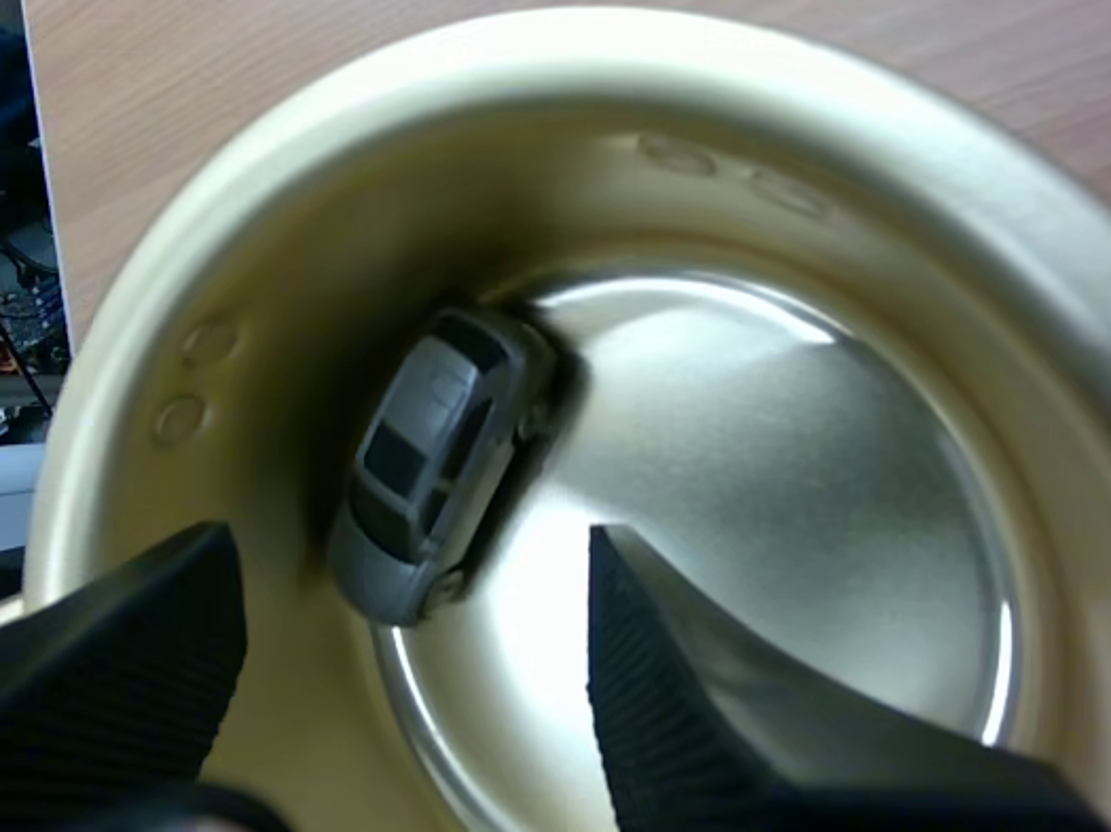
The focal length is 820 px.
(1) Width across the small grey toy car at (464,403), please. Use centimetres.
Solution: It measures about 2.8 centimetres.
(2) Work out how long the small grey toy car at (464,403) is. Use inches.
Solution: It measures roughly 2.5 inches.
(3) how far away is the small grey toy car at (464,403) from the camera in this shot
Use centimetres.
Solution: 15.0 centimetres or so.
